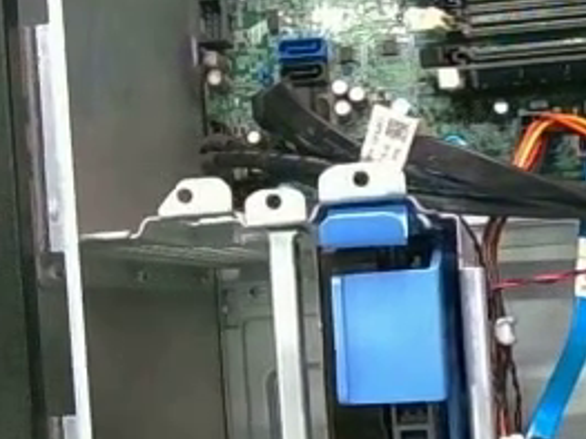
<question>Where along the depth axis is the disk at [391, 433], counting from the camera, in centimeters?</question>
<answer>17.6 cm</answer>
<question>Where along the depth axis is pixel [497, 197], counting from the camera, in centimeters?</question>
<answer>24.7 cm</answer>
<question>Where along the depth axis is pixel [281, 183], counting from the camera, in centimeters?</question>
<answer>28.0 cm</answer>
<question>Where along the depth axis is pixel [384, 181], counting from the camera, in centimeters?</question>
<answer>17.5 cm</answer>
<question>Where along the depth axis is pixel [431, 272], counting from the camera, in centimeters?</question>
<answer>17.3 cm</answer>
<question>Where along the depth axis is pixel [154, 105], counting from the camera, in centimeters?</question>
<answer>27.7 cm</answer>
